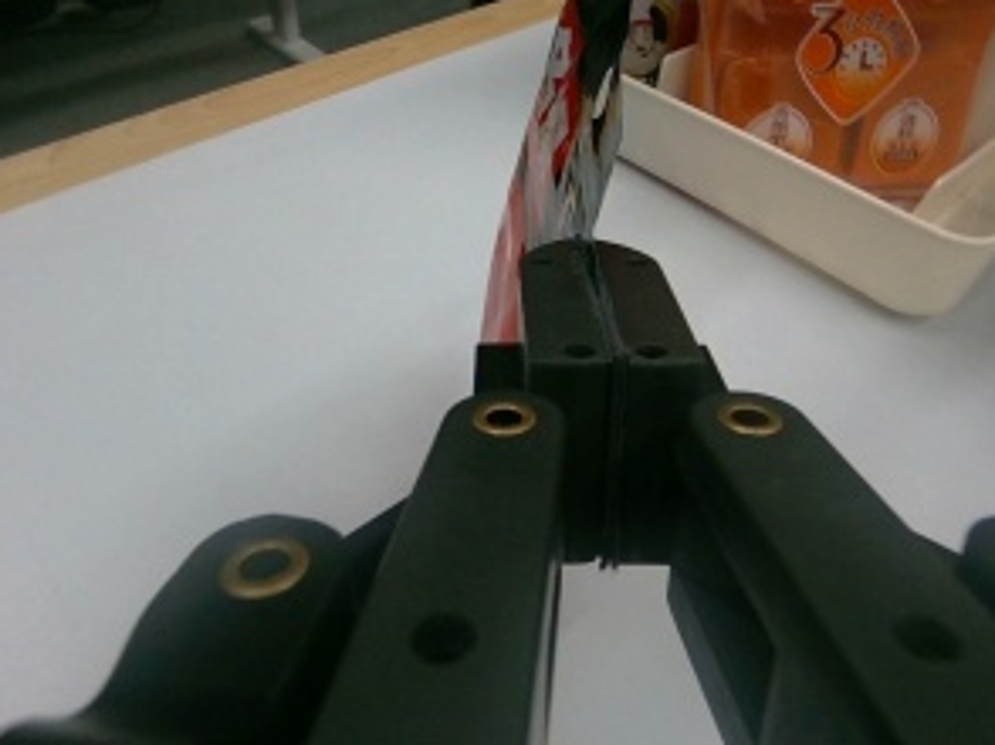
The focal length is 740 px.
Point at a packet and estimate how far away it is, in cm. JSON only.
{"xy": [847, 15], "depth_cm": 32.1}
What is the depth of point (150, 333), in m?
0.282
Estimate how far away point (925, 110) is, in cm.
34.8
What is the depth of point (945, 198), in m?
0.299
